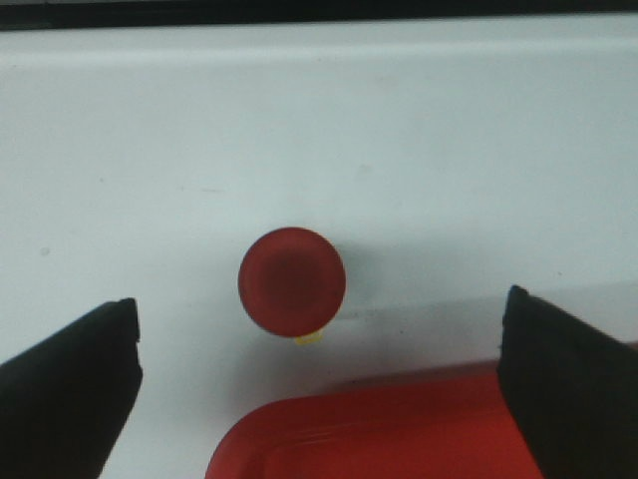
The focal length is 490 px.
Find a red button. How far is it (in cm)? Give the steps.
Position in the image: (291, 271)
Endpoints: (268, 329), (316, 234)
Apparent size = sqrt((316 - 268)^2 + (329 - 234)^2) = 106 px
True size ≈ 3.8 cm
Depth = focal length * true size / apparent size = 490 * 3.8 / 106 = 17.6 cm
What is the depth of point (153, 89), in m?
0.266
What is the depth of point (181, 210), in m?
0.254
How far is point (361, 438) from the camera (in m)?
0.234
